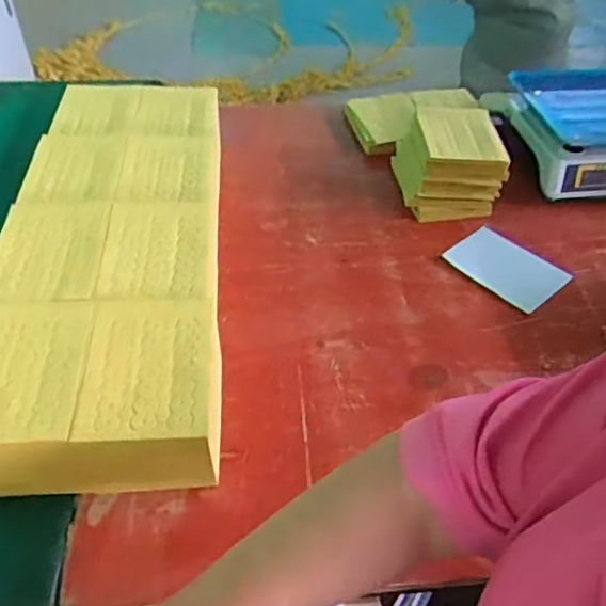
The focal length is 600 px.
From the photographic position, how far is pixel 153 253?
2.169 ft

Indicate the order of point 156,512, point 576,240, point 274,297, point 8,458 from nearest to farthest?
point 8,458 → point 156,512 → point 274,297 → point 576,240

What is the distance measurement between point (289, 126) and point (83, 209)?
47.4 centimetres

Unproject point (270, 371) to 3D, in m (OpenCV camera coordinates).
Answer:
(-0.038, 0.080, 0.698)

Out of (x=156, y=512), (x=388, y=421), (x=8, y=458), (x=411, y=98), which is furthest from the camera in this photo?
(x=411, y=98)

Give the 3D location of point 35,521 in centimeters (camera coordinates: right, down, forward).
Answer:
(-25.2, 20.6, 56.6)

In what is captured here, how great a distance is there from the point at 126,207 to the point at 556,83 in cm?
77.0

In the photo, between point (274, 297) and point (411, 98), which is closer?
point (274, 297)

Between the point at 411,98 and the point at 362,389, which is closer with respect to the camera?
the point at 362,389

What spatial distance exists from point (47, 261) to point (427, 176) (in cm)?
53.3

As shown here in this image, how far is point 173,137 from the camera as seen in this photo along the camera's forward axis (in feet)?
2.71

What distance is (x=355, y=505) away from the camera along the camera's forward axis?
1.260 feet

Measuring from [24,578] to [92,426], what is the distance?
6.47 inches

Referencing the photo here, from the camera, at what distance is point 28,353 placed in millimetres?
558

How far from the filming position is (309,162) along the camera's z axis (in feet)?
3.25

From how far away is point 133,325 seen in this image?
0.58 meters

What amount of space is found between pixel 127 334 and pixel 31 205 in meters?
0.25

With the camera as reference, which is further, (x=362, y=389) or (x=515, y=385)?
(x=362, y=389)

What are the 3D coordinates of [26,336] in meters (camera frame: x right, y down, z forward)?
(-0.264, 0.032, 0.571)

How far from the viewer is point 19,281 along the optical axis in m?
0.62

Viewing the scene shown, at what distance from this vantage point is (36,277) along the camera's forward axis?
625mm

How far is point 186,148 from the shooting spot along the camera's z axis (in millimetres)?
816

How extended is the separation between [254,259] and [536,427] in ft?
1.80
